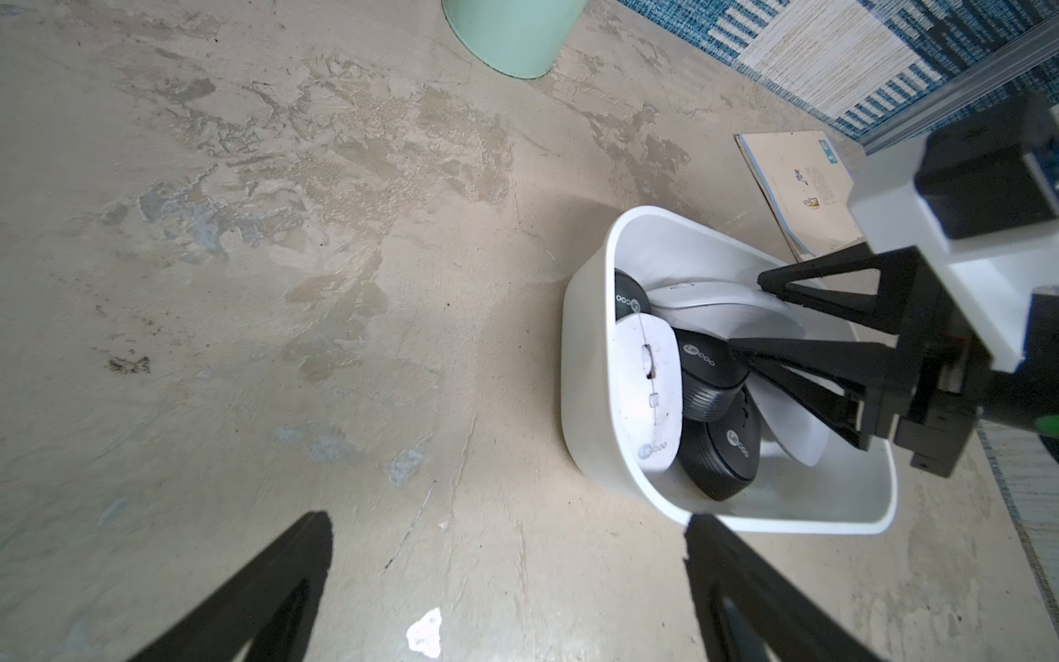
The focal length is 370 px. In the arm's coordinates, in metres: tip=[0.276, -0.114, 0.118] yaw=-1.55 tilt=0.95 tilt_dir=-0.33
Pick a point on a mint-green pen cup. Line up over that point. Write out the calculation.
Mint-green pen cup: pixel (513, 33)
Going straight down, the gripper lands at: (422, 511)
Error right in the picture ~ 0.030 m
Error up in the picture ~ 0.299 m
Picture right, in the arm's axes = (cos(yaw), sin(yaw)) = (cos(-1.55), sin(-1.55)) = (0.021, -1.000)
Picture up, in the arm's axes = (-sin(yaw), cos(yaw)) = (1.000, 0.021)
Move = error right * picture right + error up * picture up = 0.030 * (0.021, -1.000) + 0.299 * (1.000, 0.021) = (0.300, -0.024) m
Goal = tip + move = (0.276, -0.114) + (0.300, -0.024) = (0.576, -0.138) m
Distance to move = sqrt(0.300**2 + (-0.024)**2) = 0.301 m
Lined up to begin with (within 0.02 m)? 0.301 >= 0.02, so no
